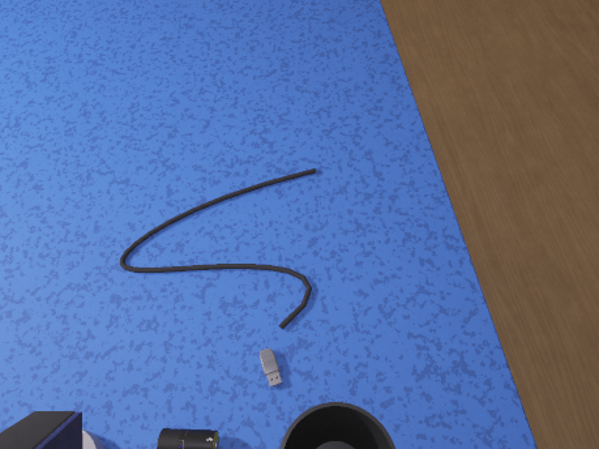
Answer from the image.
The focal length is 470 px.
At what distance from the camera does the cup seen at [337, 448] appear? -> Roughly 41.7cm.
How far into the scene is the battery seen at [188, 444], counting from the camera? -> 40.4cm, roughly.
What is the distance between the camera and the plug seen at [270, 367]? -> It's roughly 45.2cm from the lens.
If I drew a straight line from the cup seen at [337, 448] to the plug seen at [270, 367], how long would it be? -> Around 9.4cm, point to point.
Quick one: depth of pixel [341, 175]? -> 57.8cm, roughly.
